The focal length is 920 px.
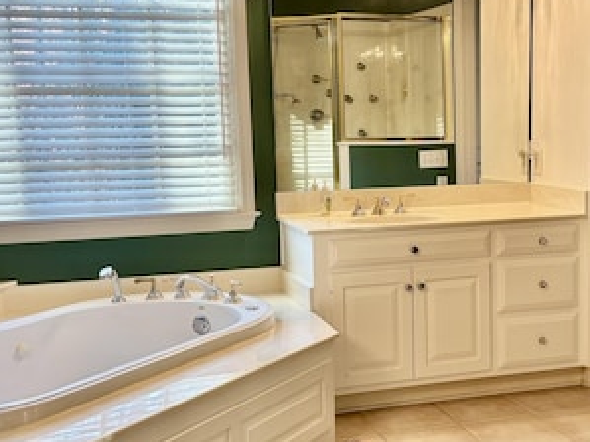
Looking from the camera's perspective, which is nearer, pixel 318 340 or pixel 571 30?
pixel 318 340

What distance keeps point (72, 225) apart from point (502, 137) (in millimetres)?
2098

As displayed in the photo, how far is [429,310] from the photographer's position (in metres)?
4.01

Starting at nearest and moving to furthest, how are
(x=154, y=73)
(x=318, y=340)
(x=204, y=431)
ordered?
1. (x=204, y=431)
2. (x=318, y=340)
3. (x=154, y=73)

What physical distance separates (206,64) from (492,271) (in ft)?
5.16

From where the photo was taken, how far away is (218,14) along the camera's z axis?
13.6ft

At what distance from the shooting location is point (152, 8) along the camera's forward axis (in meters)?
4.10

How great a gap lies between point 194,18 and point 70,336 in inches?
57.8

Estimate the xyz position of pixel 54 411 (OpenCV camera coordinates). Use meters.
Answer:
(-0.66, 0.53, 2.60)

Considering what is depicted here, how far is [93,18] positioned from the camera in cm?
406

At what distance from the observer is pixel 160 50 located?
13.5 ft

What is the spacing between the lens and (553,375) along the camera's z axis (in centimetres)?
425

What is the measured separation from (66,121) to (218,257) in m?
0.87

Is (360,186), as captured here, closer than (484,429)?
No

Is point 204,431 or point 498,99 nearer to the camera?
point 204,431

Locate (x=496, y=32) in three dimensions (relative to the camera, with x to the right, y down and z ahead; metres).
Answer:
(1.01, -0.94, 4.55)

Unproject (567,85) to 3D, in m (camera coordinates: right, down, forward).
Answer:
(1.26, -0.63, 4.19)

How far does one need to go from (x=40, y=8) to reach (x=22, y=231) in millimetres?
929

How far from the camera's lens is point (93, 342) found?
3.81 meters

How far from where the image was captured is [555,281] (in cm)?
413

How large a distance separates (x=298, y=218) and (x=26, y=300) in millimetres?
1222

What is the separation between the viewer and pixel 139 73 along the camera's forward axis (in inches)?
162

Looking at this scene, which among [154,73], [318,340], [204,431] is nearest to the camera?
[204,431]
